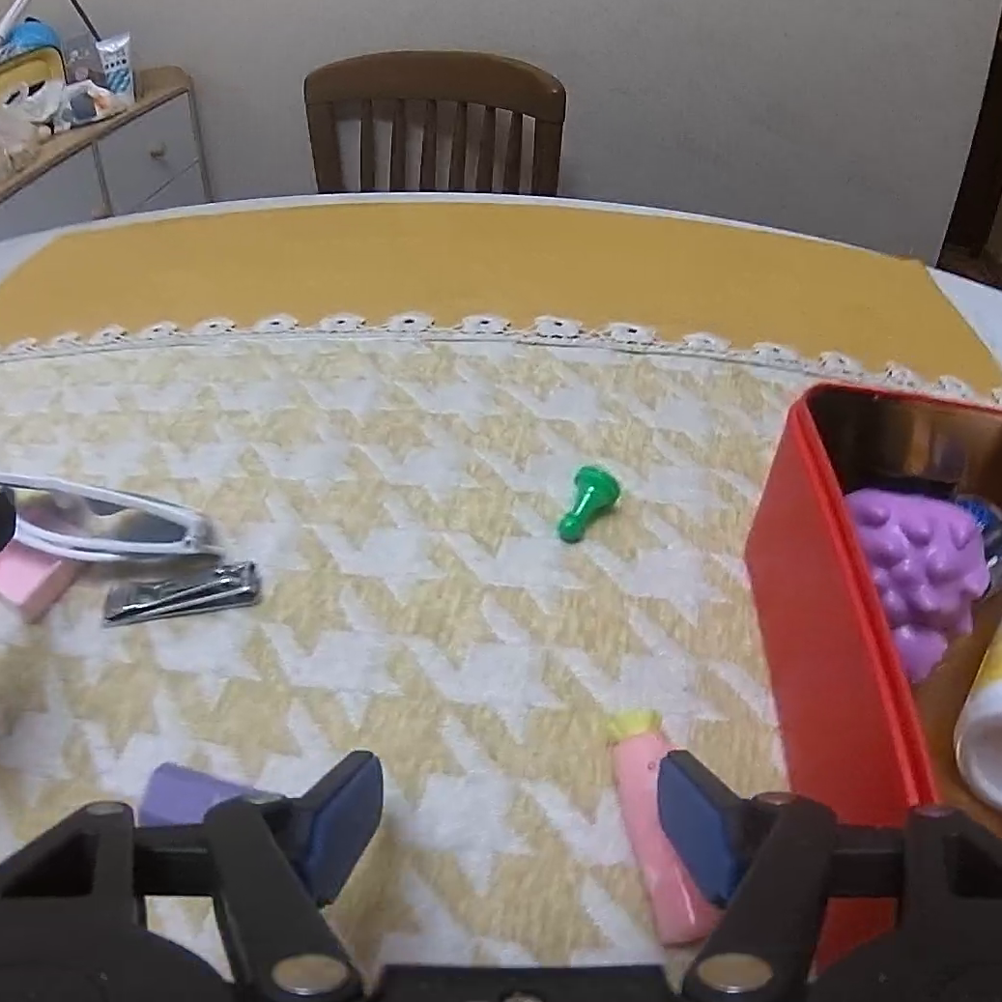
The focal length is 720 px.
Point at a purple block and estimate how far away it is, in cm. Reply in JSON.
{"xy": [186, 794], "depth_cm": 16.2}
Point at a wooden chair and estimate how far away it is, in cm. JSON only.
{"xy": [435, 125], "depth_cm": 90.5}
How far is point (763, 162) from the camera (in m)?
0.963
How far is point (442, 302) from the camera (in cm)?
34.2
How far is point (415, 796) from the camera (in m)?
0.182
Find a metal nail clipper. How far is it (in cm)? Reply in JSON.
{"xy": [184, 596], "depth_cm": 21.5}
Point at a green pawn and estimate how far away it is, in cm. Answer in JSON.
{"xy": [586, 501], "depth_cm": 24.0}
